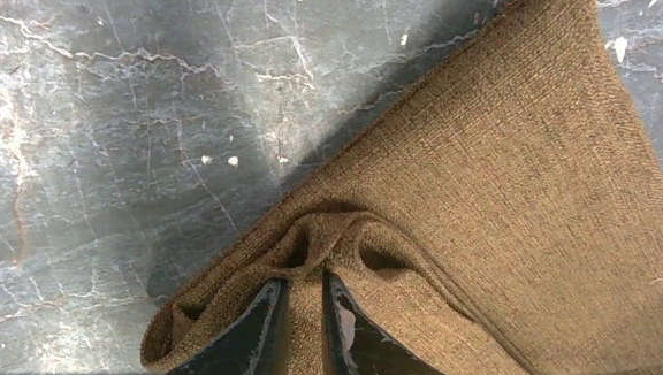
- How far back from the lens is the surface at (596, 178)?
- 16.5 centimeters
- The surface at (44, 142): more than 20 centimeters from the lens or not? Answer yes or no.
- no
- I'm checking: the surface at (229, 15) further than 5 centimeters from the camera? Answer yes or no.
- yes
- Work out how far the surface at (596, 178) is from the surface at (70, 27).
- 15.7 centimeters
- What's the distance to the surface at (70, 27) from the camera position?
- 10.8 centimeters
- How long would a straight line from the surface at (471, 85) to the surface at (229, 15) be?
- 6.5 centimeters
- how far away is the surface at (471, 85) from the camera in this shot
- 13.6 centimeters
